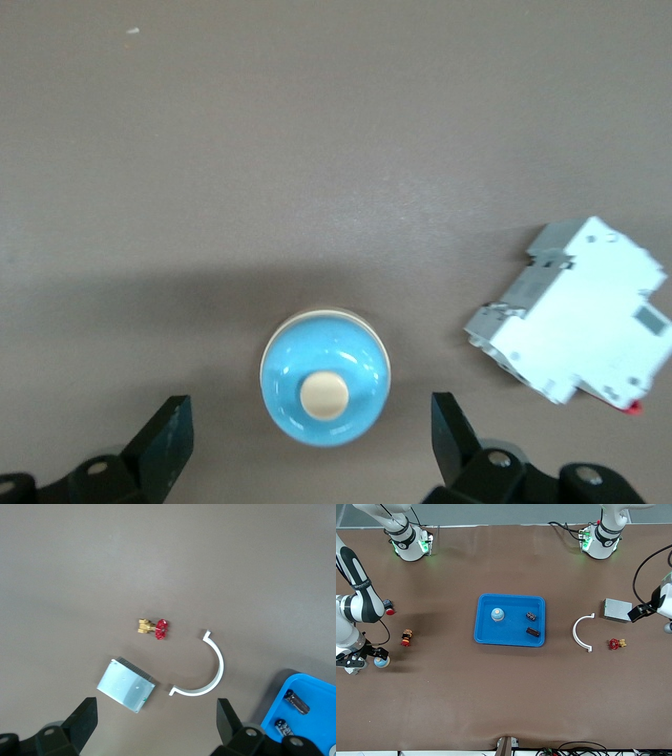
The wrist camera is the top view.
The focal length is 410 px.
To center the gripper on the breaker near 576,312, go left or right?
right
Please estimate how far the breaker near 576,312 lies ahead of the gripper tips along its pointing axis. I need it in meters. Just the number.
0.014
